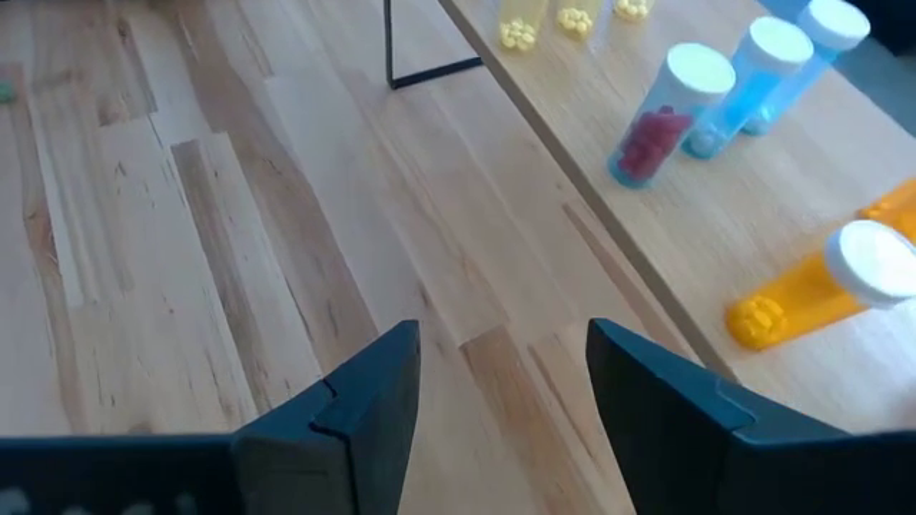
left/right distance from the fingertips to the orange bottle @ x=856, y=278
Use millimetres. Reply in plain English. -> Laterally, the orange bottle @ x=856, y=278 lies away from the gripper tips by 103 mm to the right.
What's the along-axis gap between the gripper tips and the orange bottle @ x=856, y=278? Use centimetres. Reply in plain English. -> The orange bottle @ x=856, y=278 lies ahead of the gripper tips, along the gripper axis, by 2.8 cm.
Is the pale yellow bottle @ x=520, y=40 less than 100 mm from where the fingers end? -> Nope
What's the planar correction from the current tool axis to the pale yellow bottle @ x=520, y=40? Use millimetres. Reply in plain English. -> The alignment correction needed for the pale yellow bottle @ x=520, y=40 in the tool frame is 17 mm to the right and 78 mm up.
